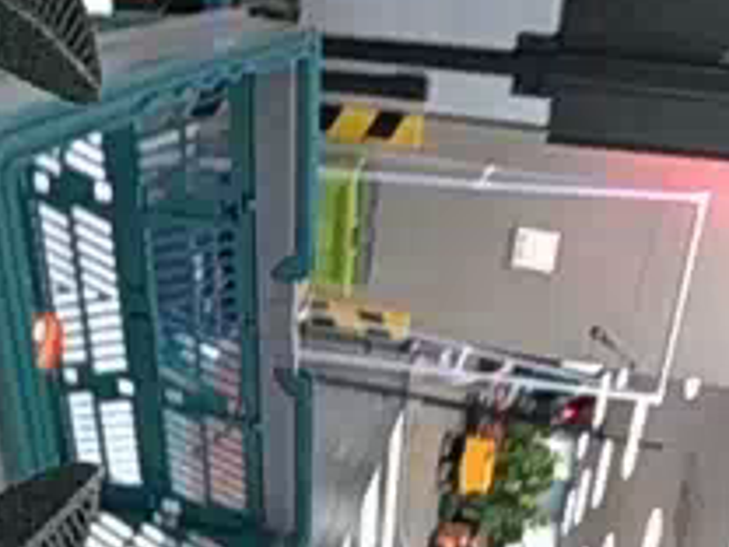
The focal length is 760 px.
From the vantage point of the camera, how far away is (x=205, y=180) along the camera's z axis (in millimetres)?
546

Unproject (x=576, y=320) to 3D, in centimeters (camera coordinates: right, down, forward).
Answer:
(65.7, 14.7, 232.3)

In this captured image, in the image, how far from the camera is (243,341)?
0.581 metres

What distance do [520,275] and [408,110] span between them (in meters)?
0.606

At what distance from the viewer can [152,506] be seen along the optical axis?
2.268 ft

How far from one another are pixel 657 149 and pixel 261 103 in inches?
45.51

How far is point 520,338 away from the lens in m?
2.403

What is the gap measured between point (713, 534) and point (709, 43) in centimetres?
445.7

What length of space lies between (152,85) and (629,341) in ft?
7.214

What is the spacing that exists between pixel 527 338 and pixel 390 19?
3.470ft

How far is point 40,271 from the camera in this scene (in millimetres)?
612

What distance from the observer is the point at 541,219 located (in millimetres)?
2245

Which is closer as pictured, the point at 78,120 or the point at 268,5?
the point at 78,120

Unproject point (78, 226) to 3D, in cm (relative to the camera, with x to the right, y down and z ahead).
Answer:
(-21.8, -3.6, 59.0)

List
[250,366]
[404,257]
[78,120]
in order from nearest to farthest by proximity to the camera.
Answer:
[78,120], [250,366], [404,257]

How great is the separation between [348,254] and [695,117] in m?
1.004

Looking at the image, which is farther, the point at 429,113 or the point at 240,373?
the point at 429,113

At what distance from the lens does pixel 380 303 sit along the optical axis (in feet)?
8.262

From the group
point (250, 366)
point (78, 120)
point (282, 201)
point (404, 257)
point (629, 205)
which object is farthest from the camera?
point (404, 257)

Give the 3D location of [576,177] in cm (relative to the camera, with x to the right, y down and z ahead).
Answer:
(61.8, -28.0, 218.6)

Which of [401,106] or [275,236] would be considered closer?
[275,236]

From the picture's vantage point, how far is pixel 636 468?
6.254 m

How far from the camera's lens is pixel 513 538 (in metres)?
6.485
